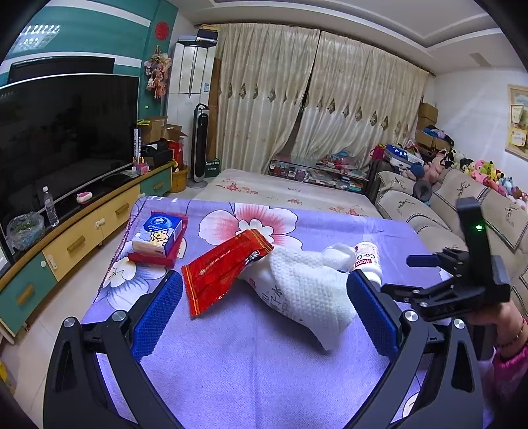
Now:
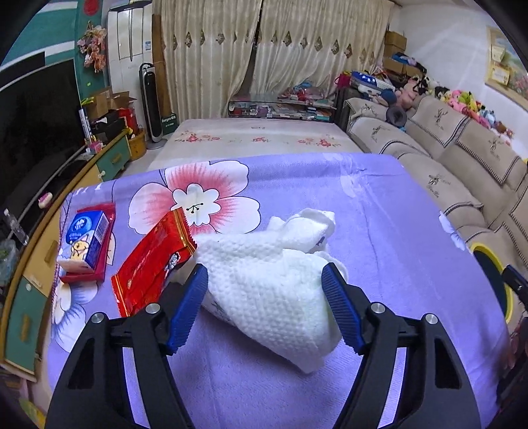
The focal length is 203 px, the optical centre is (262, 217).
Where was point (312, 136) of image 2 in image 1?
[342, 205]
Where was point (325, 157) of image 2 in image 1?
[354, 219]
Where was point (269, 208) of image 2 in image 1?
[309, 247]
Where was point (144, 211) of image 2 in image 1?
[214, 229]
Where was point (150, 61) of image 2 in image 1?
[206, 103]
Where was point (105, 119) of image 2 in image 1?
[155, 146]
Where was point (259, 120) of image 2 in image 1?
[296, 183]
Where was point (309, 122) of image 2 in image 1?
[341, 191]
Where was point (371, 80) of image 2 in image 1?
[403, 154]
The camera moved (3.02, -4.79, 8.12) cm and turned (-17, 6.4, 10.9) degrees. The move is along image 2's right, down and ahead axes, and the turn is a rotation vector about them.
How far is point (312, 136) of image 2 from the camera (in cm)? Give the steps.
Same point in image 1: (342, 205)
Lens distortion: too large to triangulate
Depth by eye ≈ 173.7 cm
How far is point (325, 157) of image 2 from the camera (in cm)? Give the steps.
Same point in image 1: (354, 219)
Lens distortion: too large to triangulate
Depth by eye ≈ 29.6 cm
